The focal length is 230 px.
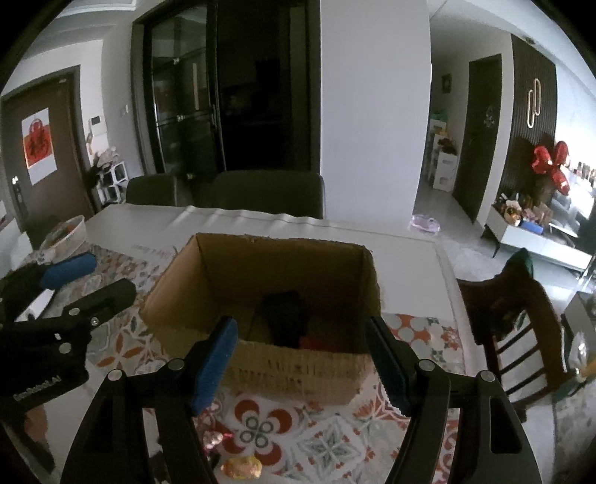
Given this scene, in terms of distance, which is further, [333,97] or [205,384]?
[333,97]

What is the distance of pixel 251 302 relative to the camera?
35.3cm

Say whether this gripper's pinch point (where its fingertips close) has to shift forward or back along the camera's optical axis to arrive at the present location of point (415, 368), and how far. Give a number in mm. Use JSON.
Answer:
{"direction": "back", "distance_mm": 62}

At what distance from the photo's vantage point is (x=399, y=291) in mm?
405

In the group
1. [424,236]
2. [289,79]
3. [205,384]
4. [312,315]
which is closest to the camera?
[205,384]

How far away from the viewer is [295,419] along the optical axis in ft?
0.768

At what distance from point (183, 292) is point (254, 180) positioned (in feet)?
1.611

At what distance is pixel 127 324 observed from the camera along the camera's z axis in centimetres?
33.5

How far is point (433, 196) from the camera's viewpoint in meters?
2.726

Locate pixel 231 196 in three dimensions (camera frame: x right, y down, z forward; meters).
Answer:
(-0.224, -0.192, 0.690)

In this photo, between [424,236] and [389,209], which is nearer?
[424,236]

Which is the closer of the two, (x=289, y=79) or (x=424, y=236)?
(x=424, y=236)

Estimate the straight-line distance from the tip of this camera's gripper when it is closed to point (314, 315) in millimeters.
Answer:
227

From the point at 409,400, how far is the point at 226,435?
0.846 ft

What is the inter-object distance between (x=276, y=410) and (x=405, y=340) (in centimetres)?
22.0

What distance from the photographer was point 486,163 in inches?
70.74

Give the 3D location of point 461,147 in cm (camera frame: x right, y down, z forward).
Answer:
(223.6, -152.7, 237.2)

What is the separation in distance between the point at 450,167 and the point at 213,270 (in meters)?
3.464

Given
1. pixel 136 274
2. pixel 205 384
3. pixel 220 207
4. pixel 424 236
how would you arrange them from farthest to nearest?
pixel 220 207 → pixel 424 236 → pixel 136 274 → pixel 205 384

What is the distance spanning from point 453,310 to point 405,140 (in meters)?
1.055

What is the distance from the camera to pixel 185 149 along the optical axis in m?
1.520

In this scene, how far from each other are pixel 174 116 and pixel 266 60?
0.844 m

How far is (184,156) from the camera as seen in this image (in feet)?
5.137

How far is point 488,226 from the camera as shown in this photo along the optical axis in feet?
5.674

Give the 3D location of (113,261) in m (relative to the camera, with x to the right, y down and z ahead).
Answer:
(-0.531, 0.015, 0.487)

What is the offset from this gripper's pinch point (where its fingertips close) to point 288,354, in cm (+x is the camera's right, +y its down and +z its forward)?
(-1.1, 3.7, 3.3)

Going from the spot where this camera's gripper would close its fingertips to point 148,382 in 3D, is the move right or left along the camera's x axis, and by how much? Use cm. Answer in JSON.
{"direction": "left", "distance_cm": 5.7}
